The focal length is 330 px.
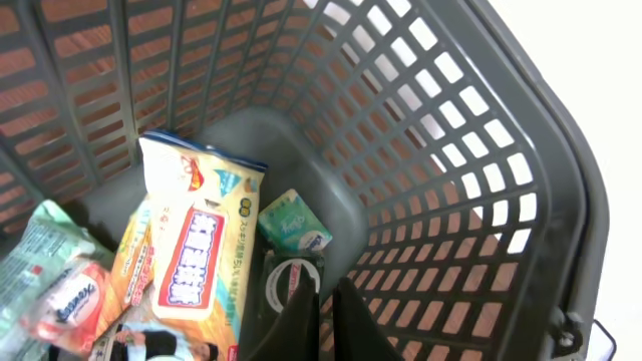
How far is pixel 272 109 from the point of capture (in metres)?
0.402

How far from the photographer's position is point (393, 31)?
0.281 metres

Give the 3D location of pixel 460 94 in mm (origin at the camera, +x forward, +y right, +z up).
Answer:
(280, 119, 74)

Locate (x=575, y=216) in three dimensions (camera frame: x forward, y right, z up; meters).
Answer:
(0.225, 0.176, -0.025)

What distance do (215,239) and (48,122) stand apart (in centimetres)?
15.4

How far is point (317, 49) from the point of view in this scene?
0.323 m

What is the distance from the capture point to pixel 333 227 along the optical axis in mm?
406

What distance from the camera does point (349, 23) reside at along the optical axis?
0.295 metres

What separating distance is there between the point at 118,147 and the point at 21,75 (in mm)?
116

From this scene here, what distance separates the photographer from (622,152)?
0.406m

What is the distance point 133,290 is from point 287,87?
249 millimetres

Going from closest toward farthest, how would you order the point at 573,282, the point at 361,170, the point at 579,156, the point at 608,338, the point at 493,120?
the point at 573,282
the point at 579,156
the point at 493,120
the point at 361,170
the point at 608,338

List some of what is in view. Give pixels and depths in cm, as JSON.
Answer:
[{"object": "basket", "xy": [480, 150], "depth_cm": 29.3}, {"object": "orange packet", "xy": [196, 271], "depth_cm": 27.8}]

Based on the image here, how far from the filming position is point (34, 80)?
6.33 inches

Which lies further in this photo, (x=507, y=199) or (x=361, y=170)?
(x=361, y=170)

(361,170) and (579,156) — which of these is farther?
(361,170)

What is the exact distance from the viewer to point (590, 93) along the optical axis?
0.392 metres

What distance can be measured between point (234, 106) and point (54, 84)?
0.205 metres
